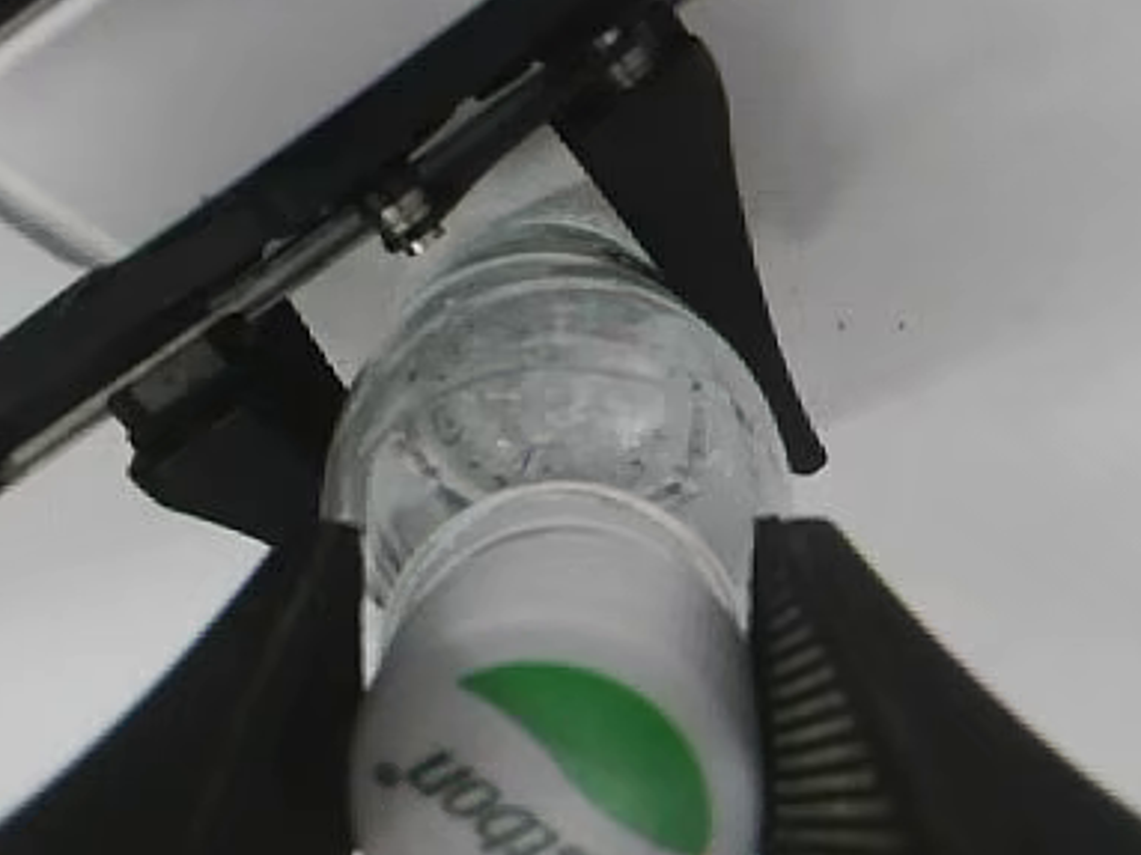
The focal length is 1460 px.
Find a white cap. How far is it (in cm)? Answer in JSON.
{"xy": [558, 746], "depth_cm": 9.9}
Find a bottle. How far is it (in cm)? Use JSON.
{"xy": [618, 531], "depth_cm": 11.0}
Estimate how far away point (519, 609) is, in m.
0.10
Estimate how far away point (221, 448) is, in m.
0.20
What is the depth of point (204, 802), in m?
0.08
